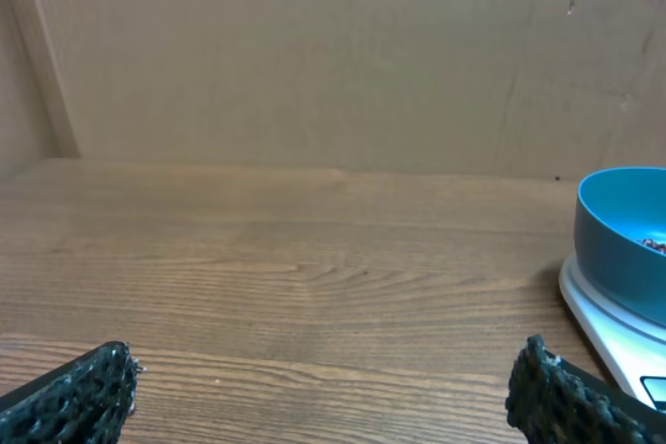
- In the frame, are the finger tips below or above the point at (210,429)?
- The finger tips appear above the point at (210,429) in the frame.
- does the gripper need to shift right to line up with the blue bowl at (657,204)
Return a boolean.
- true
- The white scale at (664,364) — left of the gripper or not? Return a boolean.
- false
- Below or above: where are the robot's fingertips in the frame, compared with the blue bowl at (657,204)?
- The robot's fingertips appear below the blue bowl at (657,204) in the frame.
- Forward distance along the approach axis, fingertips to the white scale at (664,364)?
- 12.9cm or so.
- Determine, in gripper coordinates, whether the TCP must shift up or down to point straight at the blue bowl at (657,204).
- Move the gripper down.
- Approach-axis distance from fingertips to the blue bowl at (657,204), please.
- Estimated 25.9cm.
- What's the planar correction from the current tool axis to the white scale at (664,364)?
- Move the gripper 22.8cm right and 13.3cm down.
